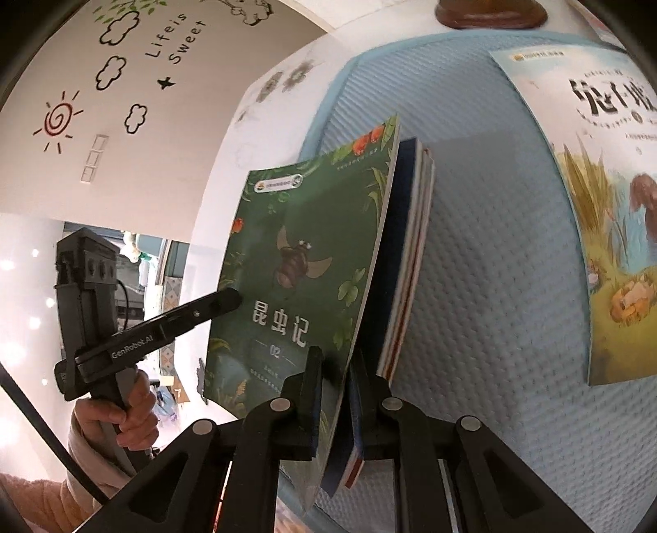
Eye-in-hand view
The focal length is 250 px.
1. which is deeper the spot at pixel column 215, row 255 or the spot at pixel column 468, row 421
The spot at pixel column 215, row 255
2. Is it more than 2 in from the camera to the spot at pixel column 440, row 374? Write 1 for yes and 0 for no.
1
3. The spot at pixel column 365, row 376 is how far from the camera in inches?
3.7 in
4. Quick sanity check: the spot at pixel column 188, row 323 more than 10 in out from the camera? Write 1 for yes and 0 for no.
0
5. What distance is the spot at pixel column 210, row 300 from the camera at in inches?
7.2 in
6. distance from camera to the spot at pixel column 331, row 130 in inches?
8.2 in
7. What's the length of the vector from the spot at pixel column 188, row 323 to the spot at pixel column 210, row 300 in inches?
1.1 in
